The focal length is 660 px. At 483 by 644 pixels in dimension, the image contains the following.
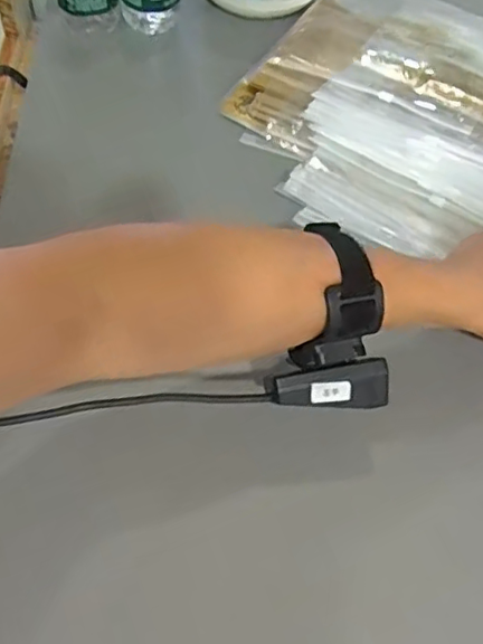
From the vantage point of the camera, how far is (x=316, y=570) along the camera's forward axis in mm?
415

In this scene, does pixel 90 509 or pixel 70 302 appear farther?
pixel 90 509

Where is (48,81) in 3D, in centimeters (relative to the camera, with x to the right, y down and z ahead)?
(-18.7, -23.3, 61.6)

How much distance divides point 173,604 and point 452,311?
239mm

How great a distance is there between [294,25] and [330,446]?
1.411ft

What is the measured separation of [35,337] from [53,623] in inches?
7.92

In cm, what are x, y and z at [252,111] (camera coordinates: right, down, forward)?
(0.9, -19.1, 58.1)

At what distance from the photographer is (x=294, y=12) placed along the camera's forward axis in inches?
25.48

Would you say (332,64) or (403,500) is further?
(332,64)

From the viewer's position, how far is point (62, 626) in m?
0.389

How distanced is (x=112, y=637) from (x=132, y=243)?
0.767 feet

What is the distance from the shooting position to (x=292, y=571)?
1.362 ft

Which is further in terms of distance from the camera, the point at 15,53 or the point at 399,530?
the point at 15,53

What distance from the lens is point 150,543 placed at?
1.333ft

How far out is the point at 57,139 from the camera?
2.077 feet

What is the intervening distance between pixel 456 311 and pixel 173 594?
23.7cm

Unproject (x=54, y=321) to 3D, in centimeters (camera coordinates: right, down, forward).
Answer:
(-8.1, -0.1, 28.3)

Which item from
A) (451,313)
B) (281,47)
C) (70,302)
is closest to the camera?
(70,302)

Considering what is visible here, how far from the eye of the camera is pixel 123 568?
0.402 m

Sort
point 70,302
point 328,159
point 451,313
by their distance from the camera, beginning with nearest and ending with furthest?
point 70,302 < point 451,313 < point 328,159

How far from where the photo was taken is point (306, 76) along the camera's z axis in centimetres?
58.4

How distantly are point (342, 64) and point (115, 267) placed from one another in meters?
0.390

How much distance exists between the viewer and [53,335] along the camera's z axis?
281 mm
